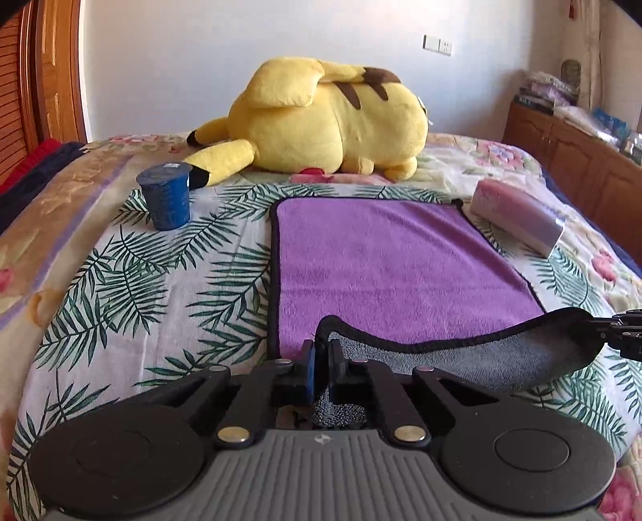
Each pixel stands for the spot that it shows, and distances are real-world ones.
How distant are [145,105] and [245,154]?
1302 mm

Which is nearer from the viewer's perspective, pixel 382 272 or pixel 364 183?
pixel 382 272

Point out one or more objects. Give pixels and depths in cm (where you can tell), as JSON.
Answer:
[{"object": "wooden cabinet", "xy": [582, 160]}, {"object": "yellow plush toy", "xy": [329, 120], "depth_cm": 47.1}, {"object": "tissue pack", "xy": [517, 213], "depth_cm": 37.1}, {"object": "blue cup", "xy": [165, 196], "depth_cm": 28.8}, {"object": "purple towel", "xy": [393, 260], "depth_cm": 30.0}]

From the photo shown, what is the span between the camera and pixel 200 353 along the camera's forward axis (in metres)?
0.198

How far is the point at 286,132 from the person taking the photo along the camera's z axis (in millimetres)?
449

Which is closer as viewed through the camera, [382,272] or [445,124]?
[382,272]

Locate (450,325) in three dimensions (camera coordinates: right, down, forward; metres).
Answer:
(0.106, 0.040, 0.234)

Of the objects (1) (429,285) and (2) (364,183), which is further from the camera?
(2) (364,183)

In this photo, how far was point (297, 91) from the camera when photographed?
16.34 inches

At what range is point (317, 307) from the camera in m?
0.240

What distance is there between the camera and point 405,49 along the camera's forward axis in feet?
3.820

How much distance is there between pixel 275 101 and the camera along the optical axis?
0.407 metres

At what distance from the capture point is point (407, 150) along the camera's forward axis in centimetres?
52.3

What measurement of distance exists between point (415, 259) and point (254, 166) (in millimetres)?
335

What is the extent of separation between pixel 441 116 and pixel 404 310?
162.9 cm

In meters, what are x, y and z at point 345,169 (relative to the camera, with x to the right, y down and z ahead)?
(0.039, -0.203, 0.537)

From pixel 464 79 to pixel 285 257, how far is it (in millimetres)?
1689

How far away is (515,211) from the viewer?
14.67 inches
